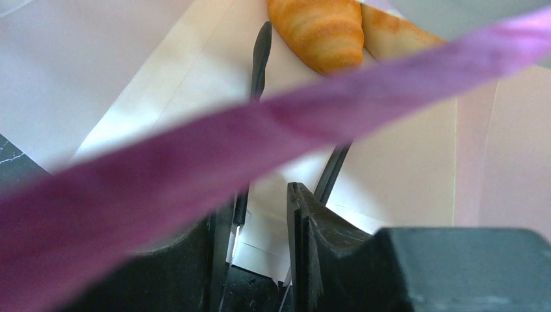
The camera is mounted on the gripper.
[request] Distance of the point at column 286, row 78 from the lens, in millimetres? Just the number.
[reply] 220
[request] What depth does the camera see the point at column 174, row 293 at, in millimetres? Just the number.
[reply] 66
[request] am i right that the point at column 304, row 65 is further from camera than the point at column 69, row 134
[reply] Yep
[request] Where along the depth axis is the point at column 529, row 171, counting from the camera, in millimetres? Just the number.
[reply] 214
